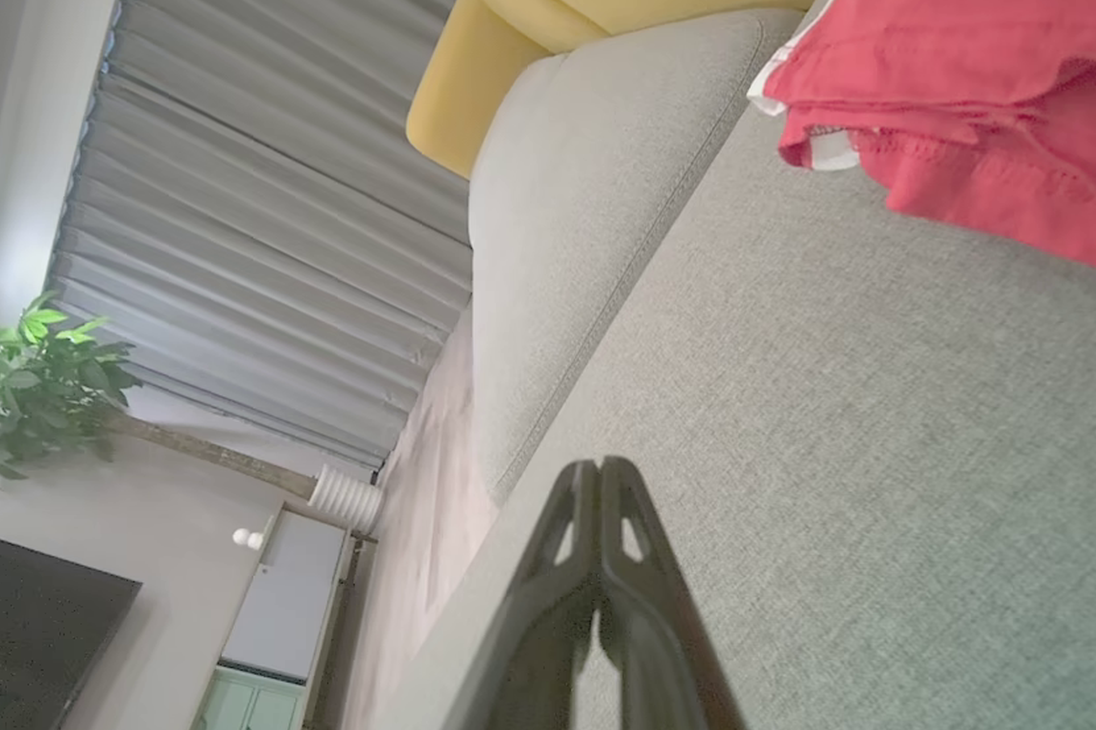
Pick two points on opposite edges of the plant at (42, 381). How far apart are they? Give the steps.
True size: about 67.2 cm
Edge pixels: (26, 308), (59, 451)
Size in the image = sqrt((59 - 26)^2 + (451 - 308)^2) = 147 px
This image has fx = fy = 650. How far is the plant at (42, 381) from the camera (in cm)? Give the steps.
Depth = focal length * true size / size in the image = 650 * 67.2 / 147 = 297.1 cm
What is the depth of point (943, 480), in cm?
16.3
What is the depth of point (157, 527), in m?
2.958
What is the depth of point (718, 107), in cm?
53.6
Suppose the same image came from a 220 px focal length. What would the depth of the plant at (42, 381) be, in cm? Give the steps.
Depth = focal length * true size / size in the image = 220 * 67.2 / 147 = 100.6 cm
